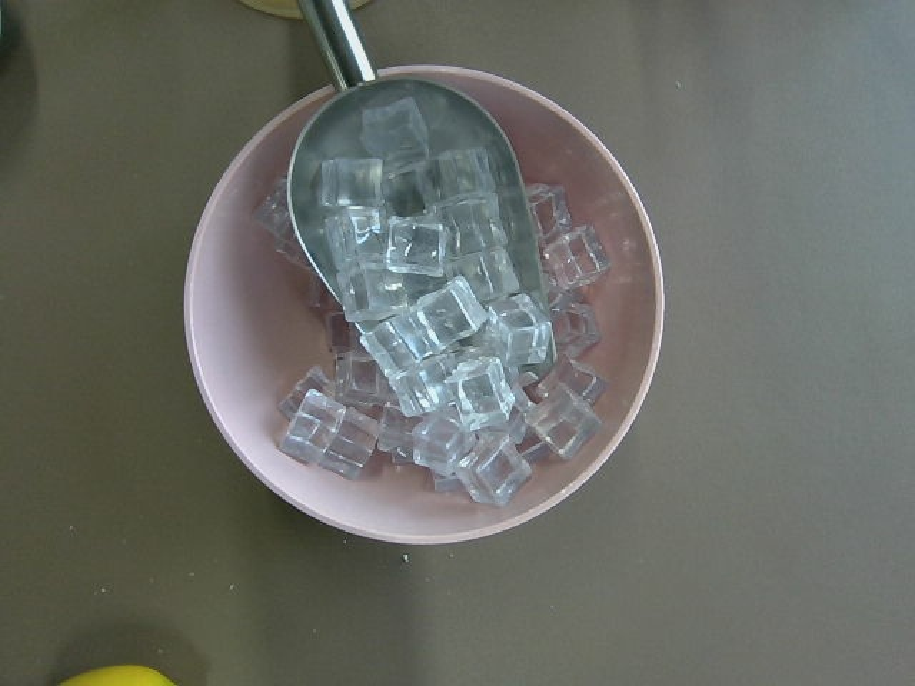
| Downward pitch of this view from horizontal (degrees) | 87 |
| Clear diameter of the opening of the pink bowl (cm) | 19 |
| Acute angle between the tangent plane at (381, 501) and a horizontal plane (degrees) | 75 |
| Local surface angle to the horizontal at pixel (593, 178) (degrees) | 78 |
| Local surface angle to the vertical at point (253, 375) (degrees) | 16 |
